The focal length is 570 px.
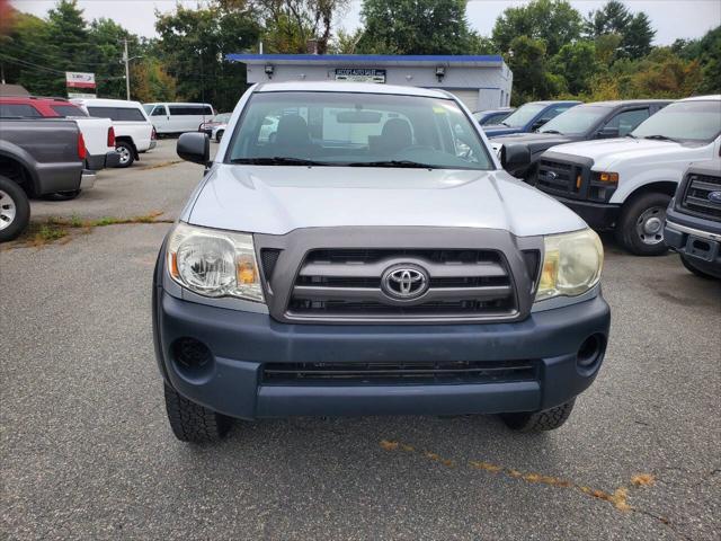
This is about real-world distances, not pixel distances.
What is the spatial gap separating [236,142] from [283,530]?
2133 mm

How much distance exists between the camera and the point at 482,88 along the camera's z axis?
2573cm

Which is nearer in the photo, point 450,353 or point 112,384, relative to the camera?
point 450,353

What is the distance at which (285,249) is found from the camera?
82.2 inches

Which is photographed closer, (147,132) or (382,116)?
(382,116)

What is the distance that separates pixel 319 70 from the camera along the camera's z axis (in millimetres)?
26875

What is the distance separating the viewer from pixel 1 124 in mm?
6941

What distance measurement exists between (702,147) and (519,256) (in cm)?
568

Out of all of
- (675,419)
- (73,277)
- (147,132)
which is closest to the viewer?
(675,419)

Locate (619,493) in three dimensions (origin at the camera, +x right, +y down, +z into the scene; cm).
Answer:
(111, 95, 243)

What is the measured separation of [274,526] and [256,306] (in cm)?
87

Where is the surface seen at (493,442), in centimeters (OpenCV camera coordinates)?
(66, 84, 279)

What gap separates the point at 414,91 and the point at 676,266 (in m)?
4.19

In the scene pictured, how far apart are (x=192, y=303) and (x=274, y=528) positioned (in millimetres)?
919

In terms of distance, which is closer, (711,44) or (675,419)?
(675,419)

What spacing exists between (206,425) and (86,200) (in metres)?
8.88

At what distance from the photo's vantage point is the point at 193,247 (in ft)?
7.15

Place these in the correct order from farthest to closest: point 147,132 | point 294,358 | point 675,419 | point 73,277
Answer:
point 147,132 > point 73,277 > point 675,419 > point 294,358

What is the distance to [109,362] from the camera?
3.56m

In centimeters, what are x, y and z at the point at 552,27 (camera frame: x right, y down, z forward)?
(2123, -2683, 6272)

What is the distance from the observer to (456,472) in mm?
2549

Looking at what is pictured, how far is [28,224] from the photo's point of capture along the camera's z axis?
7598 mm

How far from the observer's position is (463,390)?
215 cm
